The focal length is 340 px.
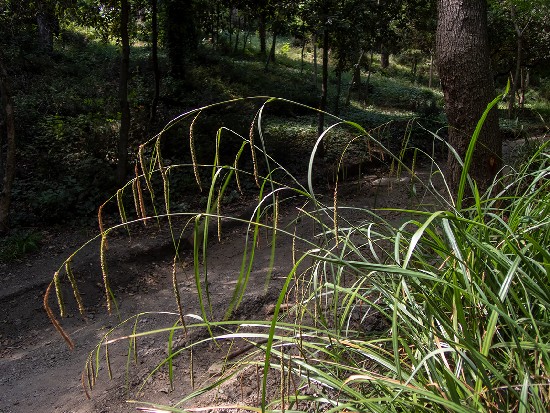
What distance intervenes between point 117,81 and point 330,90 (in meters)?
8.55

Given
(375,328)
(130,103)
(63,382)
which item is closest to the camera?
(375,328)

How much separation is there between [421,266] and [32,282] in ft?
13.2

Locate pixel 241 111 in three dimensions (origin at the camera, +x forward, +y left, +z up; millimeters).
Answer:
(8188, 810, 2292)

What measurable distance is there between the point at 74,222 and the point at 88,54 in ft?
30.7

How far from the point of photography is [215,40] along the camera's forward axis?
1617 cm

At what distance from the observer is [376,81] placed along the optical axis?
732 inches

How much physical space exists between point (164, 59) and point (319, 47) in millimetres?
6583

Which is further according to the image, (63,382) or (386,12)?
(386,12)

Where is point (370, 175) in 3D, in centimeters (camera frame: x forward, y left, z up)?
(713, -201, 65)

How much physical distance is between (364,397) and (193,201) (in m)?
5.08

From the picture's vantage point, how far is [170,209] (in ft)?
18.6

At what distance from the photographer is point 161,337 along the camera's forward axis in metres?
3.04

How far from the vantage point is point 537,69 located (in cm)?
1594

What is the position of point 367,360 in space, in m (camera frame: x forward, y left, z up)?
(1.40, -0.38, -0.64)

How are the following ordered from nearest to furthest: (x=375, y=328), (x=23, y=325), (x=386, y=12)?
1. (x=375, y=328)
2. (x=23, y=325)
3. (x=386, y=12)

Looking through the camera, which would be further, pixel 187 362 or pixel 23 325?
pixel 23 325

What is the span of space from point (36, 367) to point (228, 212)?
129 inches

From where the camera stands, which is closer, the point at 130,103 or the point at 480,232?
the point at 480,232

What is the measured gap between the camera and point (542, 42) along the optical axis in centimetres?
1395

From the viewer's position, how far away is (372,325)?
227cm

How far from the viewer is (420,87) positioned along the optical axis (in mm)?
20891

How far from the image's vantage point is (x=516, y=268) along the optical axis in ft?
2.86
